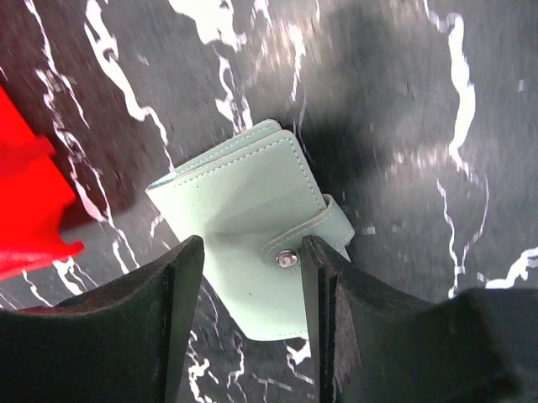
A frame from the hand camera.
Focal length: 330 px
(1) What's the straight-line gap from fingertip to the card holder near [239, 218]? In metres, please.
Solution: 0.012 m
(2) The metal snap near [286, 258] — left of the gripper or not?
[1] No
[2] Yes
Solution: 1
